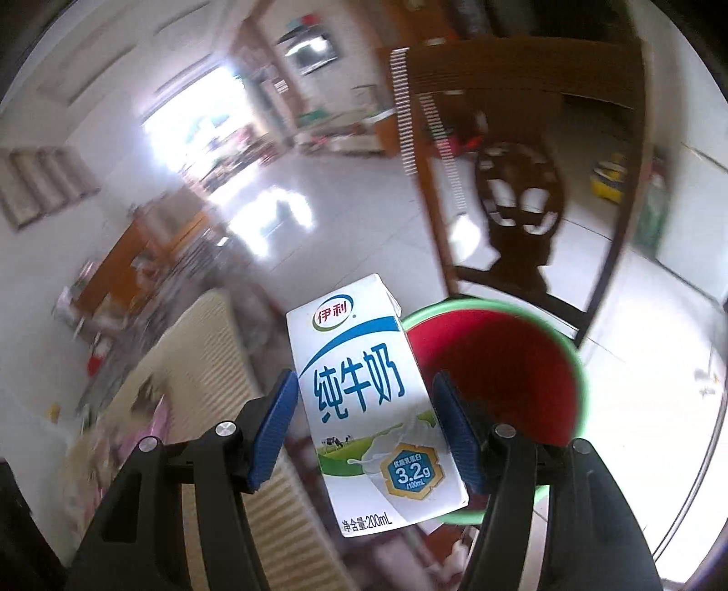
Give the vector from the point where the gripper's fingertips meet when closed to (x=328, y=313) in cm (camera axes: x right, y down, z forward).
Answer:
(-1.8, -3.4, 0.4)

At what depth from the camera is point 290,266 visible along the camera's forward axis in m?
1.863

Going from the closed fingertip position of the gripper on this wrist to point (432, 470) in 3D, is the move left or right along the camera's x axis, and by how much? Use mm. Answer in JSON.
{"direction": "right", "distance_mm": 24}

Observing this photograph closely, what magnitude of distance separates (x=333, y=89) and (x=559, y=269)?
10.010ft

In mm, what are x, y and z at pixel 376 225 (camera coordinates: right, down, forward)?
(77, -521, 1737)

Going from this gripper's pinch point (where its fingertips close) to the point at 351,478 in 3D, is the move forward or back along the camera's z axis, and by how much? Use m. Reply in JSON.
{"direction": "back", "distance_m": 0.035}

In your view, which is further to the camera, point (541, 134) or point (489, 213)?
point (489, 213)

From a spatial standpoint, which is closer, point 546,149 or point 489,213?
point 546,149

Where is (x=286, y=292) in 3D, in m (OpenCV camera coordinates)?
(-0.486, -0.092, 1.693)

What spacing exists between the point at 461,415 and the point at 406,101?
1.560ft

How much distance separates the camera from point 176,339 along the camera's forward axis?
0.405 m

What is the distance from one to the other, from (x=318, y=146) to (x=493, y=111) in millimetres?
3386

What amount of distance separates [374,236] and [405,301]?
59.0cm

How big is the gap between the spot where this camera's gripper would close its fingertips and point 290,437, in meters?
0.130

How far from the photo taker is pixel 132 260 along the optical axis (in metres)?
0.628

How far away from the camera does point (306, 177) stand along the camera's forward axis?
2894 millimetres

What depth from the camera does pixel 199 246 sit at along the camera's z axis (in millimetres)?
651

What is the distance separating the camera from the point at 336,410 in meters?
0.110

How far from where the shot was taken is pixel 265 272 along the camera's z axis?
6.434 feet

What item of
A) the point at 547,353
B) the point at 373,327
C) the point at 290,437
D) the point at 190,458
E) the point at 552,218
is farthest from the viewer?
the point at 552,218

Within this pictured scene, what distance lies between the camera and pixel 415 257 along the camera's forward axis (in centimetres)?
142.5

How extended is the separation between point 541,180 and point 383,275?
44.19 inches

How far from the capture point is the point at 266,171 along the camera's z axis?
12.850 ft

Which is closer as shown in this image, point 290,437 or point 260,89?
point 290,437

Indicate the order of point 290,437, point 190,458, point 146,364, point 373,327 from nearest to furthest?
1. point 190,458
2. point 373,327
3. point 290,437
4. point 146,364

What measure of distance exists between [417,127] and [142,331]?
2.451 ft

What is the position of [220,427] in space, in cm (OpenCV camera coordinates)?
(-4.5, 3.8, 7.4)
